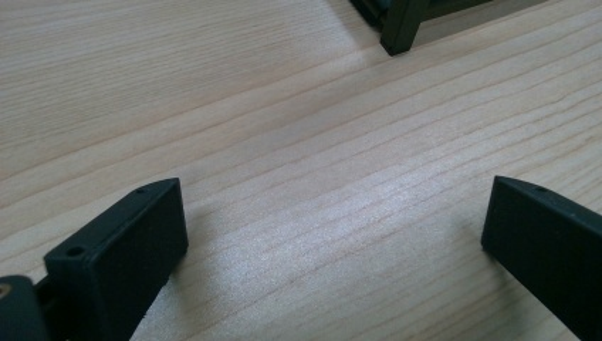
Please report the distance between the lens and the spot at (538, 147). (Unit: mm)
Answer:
160 mm
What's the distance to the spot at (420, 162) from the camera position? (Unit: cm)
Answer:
15.6 cm
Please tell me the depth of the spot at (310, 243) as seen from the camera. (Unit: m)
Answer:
0.138 m
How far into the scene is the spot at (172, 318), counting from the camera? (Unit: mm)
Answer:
122 mm
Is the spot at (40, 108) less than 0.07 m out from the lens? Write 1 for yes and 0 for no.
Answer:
0
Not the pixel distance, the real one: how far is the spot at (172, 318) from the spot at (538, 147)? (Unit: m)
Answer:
0.194 m
